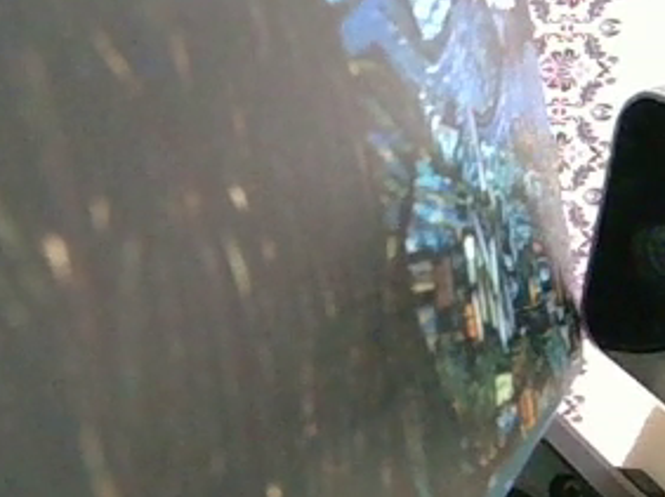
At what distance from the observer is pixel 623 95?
692mm

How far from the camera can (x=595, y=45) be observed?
0.698m

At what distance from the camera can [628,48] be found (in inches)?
27.26

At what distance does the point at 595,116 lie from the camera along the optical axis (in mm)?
696

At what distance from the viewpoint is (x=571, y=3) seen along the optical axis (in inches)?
27.70

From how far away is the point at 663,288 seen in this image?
130 mm
